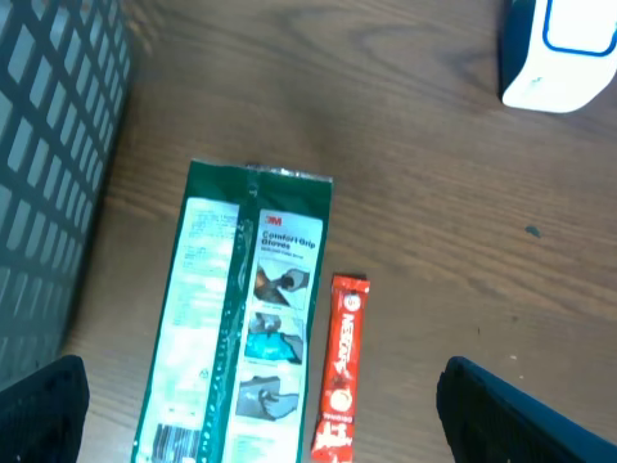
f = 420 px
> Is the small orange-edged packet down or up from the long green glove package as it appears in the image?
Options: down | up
up
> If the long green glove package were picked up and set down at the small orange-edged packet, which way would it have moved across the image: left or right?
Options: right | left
right
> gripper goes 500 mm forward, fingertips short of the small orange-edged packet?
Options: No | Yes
No
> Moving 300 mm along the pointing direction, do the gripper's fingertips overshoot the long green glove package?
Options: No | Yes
Yes
